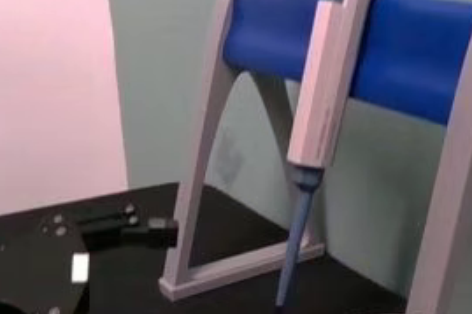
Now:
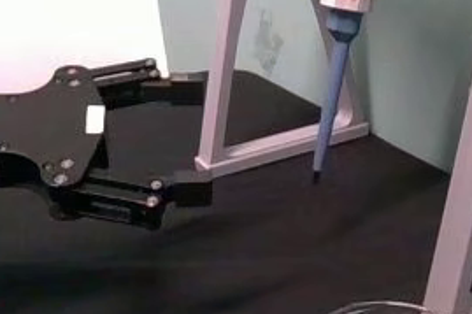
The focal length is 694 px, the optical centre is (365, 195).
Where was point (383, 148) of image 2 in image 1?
[339, 270]
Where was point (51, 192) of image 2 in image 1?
out of view
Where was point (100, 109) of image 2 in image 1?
[85, 257]
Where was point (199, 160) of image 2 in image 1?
[163, 282]
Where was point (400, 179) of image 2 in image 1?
[354, 302]
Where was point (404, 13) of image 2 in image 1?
[359, 148]
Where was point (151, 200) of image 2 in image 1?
out of view
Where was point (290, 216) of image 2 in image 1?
out of view
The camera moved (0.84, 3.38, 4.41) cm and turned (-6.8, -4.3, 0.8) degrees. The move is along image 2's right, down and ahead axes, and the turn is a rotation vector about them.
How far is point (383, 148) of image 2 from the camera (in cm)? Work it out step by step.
Match in image 1: (339, 270)
Lens distortion: small
Corrected for the turn = (339, 270) rotated by (6.8, 4.3, -0.8) degrees = (392, 187)
Disparity in y = 187 - 148 = 39 px
Pixels from centre = 187 - 195 = -8 px
Depth = (focal length · move down - pixels from centre · move ahead) / disparity = (694 · 3.38 - (-8) · 4.41) / 39 = (2345.72 - (-35.28)) / 39 = 2381 / 39 = 61.1 cm
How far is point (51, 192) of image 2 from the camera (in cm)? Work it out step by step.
Match in image 1: out of view, so can't triangulate
Depth ≈ 31.7 cm
